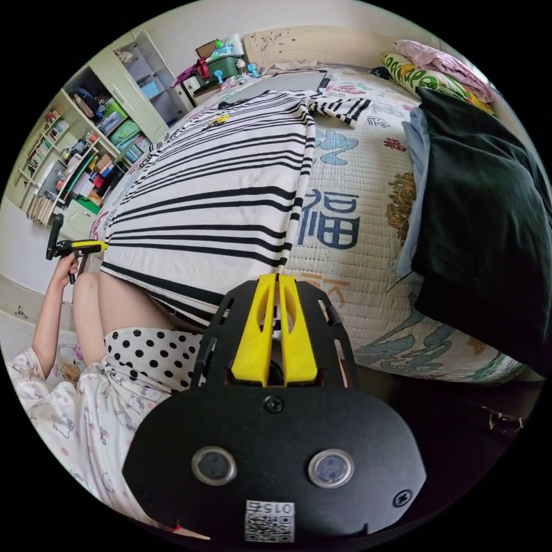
Q: Which is nearest the camera out of the spot at (153, 255) and the spot at (347, 248)?
A: the spot at (347, 248)
Q: What's the front-to-back distance from the spot at (404, 173) to the spot at (169, 157), relative to the camera?
A: 252 millimeters
Q: What's the camera depth reading for the spot at (326, 153)?
A: 376 millimeters
Q: What's the depth to the spot at (338, 200)?
A: 332 millimeters
Q: Along the viewing direction, how far away is the spot at (287, 219)?
A: 339 millimeters
Q: Between the spot at (347, 248) and the spot at (169, 157), what's the distance?
A: 904 millimeters
Q: Length of the straight line joining the spot at (404, 173) and the spot at (338, 200)?
A: 243 millimeters
